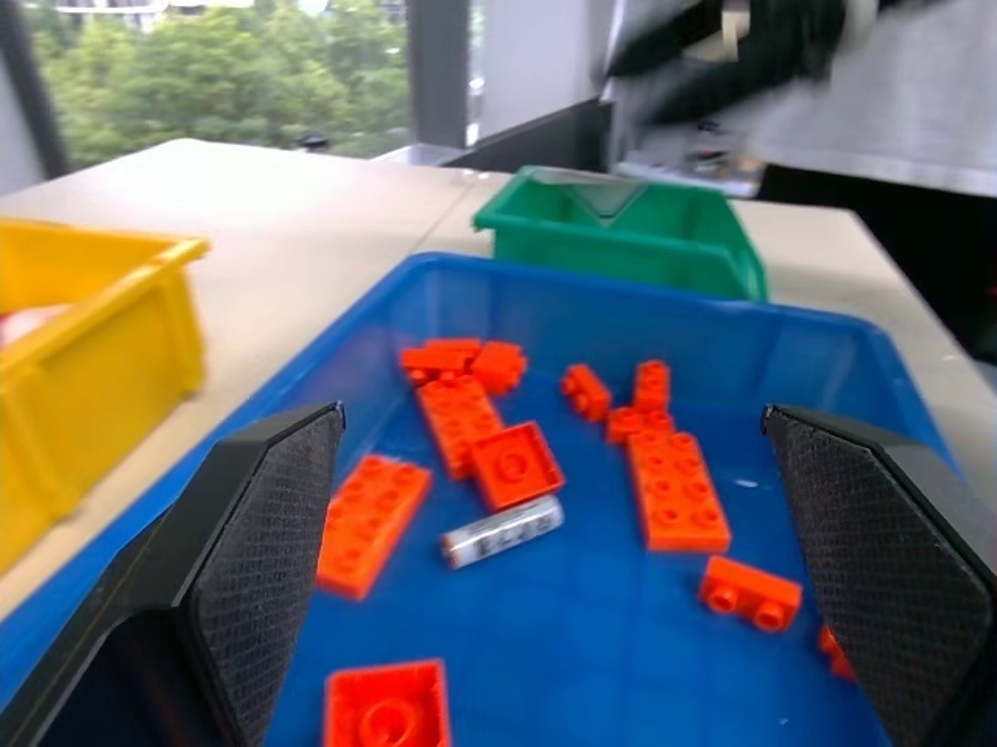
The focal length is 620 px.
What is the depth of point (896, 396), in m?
0.24
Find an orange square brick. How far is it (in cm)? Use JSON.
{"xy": [517, 466], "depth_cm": 25.3}
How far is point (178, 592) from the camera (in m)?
0.06
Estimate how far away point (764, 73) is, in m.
0.25
